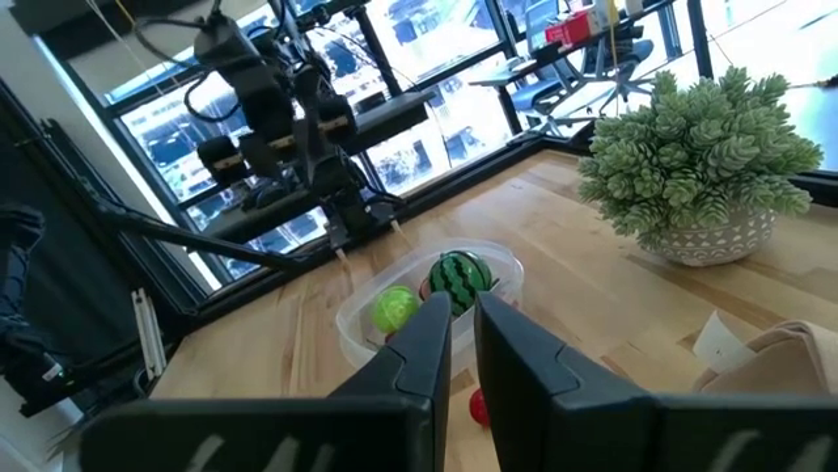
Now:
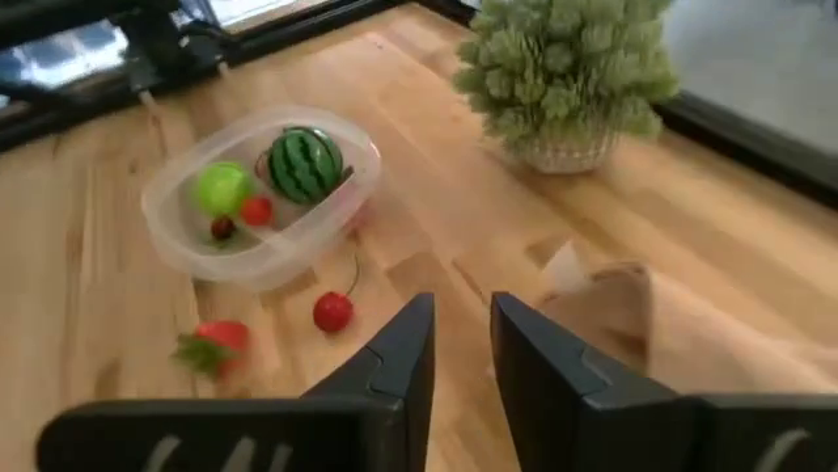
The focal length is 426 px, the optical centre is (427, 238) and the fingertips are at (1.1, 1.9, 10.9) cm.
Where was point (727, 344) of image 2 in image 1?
out of view
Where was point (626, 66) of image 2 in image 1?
[741, 146]
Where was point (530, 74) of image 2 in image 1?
[647, 172]
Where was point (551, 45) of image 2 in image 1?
[663, 146]
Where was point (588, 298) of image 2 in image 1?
[751, 371]
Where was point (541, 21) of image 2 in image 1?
[649, 130]
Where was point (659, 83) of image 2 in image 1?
[790, 158]
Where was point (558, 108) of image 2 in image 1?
[680, 195]
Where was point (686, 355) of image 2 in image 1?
out of view
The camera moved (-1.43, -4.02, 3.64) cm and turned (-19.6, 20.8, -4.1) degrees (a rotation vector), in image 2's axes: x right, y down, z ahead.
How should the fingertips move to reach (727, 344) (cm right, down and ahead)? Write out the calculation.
Match in image 1: out of view, so can't triangulate
Depth ≈ 18.2 cm
Right of the camera ≈ 13.0 cm
Down from the camera ≈ 4.6 cm
Offset = (right, down, depth) − fingertips = (13.0, 4.6, 18.2) − (1.1, 1.9, 10.9) = (11.9, 2.7, 7.3) cm
Between the fingers? no
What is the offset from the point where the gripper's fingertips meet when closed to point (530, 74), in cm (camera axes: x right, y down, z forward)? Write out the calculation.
Match in image 1: (647, 172)
Lens distortion: small
With the camera's turn undone = (647, 172) rotated by (19.6, -20.8, 4.1) degrees = (497, 36)
Shift in y = 36 − 74 = -38 px
Pixels from centre = 36 − 238 = -202 px
Depth = (focal length × move down − pixels from centre × move ahead) / shift = (426 × (-4.02) − (-202) × 3.64) / (-38) = (-1712.52 − (-735.28)) / (-38) = -977.24 / (-38) = 25.7 cm
Right of the camera = (x − centre x) × depth / focal length = (530 − 427) × 25.7 / 426 = 6.2 cm
Down from the camera = (y − centre y) × depth / focal length = (74 − 238) × 25.7 / 426 = -9.9 cm
Offset = (right, down, depth) − fingertips = (6.2, -9.9, 25.7) − (1.1, 1.9, 10.9) = (5.1, -11.8, 14.8) cm
Between the fingers? no
